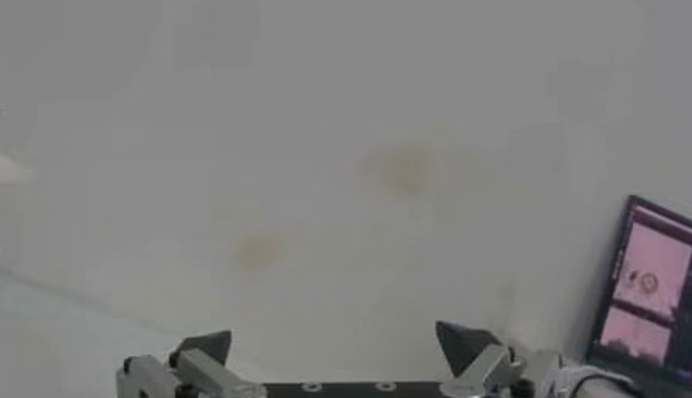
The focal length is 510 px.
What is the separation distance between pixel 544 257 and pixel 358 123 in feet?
1.130

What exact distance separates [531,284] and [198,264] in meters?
0.485

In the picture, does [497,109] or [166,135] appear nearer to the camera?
[166,135]

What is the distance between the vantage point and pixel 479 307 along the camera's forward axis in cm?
75.8

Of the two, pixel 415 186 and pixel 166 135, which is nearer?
pixel 166 135

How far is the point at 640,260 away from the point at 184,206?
2.196 feet

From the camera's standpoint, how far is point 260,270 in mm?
683

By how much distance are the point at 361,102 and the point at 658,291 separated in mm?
532

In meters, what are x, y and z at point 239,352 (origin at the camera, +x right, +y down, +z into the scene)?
(-0.147, 0.210, 0.684)

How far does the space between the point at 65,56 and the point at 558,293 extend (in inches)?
29.99

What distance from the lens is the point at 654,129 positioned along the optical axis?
793 mm

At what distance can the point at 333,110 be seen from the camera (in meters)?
0.688

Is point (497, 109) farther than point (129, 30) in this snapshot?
Yes

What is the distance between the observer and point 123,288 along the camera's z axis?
0.647 meters

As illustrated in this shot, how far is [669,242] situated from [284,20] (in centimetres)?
65.8

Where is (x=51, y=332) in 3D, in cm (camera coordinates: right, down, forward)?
(-32.3, 14.6, 53.1)

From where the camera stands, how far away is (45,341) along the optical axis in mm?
507

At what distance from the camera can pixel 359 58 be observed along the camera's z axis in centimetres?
69.0

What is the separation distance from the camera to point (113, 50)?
2.084 ft

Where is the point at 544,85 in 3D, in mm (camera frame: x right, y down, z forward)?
(280, -160, 748)

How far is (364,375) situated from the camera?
28.81 inches
